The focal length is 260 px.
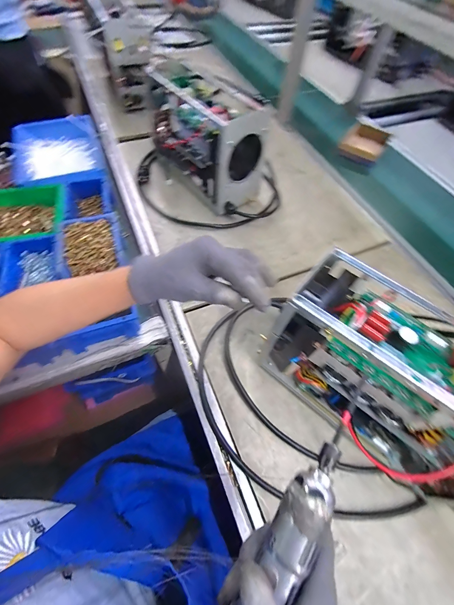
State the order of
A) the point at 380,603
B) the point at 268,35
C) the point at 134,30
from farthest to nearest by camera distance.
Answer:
the point at 268,35
the point at 134,30
the point at 380,603

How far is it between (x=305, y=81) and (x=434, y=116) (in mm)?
565

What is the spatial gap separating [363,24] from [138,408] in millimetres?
1847

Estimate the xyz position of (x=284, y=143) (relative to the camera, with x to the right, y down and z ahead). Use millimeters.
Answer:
(208, -576, 946)

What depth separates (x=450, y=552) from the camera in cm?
38.7

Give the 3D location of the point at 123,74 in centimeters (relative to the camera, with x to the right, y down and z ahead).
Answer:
(-37.3, -82.2, 94.3)

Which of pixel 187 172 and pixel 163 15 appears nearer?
pixel 187 172

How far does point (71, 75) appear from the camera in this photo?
4.433ft

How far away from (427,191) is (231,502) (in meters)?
1.047

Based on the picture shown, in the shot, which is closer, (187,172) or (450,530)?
(450,530)

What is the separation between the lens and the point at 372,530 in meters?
0.398

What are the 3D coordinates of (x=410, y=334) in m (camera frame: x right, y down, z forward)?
(0.231, 0.040, 0.329)

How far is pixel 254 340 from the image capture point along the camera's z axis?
552mm

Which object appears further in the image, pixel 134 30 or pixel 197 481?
pixel 134 30

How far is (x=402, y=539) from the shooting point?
1.292 feet

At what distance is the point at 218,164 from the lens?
611 millimetres

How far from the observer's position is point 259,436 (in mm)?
464

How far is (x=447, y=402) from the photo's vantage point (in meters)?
0.278

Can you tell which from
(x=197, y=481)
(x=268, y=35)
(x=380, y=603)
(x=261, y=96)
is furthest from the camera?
(x=268, y=35)

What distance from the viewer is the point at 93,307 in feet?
1.025

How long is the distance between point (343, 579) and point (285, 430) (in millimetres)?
201

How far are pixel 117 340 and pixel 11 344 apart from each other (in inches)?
8.42

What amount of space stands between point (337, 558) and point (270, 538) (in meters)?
0.266
